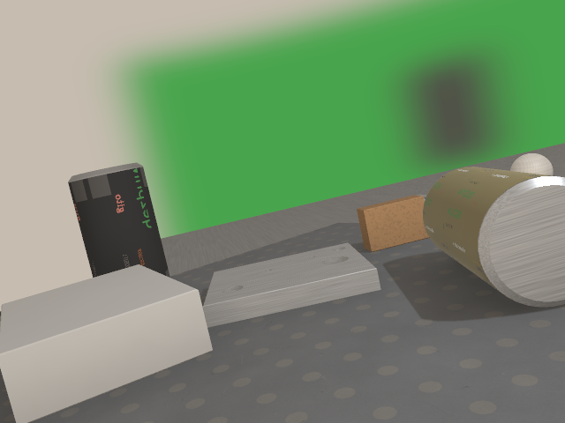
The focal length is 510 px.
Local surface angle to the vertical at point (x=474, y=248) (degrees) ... 5
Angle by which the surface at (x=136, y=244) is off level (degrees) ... 90
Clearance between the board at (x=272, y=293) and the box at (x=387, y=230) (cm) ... 2.2
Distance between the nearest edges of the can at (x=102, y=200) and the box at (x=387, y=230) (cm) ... 18.1
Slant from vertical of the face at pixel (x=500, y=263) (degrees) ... 0
